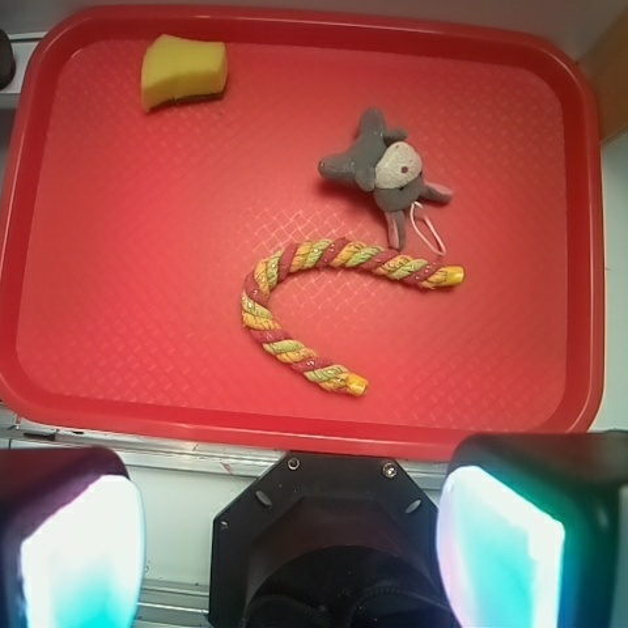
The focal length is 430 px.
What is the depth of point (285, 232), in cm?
30.1
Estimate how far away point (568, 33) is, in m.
0.286
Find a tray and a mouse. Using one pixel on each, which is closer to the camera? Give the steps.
Tray: pixel (138, 368), depth: about 30.0 cm
Mouse: pixel (385, 172), depth: about 27.2 cm
Compare the depths: 27.2 < 30.0
Answer: mouse
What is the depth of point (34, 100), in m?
0.310
